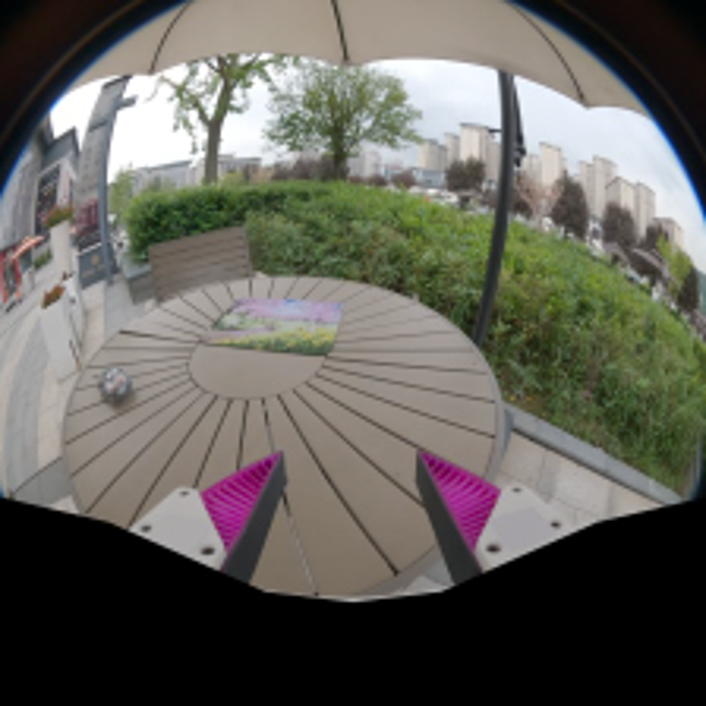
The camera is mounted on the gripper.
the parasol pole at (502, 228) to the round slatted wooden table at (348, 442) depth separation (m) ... 0.46
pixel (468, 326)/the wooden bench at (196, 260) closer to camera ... wooden bench at (196, 260)
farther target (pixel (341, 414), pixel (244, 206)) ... pixel (244, 206)
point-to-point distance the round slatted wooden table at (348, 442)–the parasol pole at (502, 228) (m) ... 0.88
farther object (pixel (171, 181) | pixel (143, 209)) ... pixel (171, 181)
